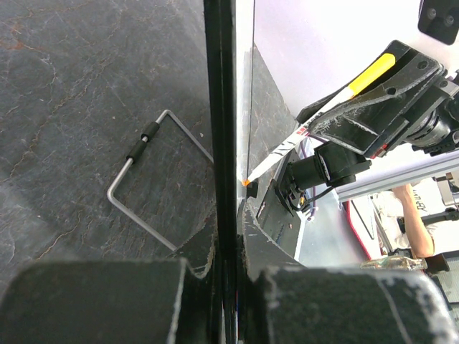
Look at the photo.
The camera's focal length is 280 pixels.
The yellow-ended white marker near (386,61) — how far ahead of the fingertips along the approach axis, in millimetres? 148
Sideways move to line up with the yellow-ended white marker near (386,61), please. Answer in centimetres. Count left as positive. -13.5
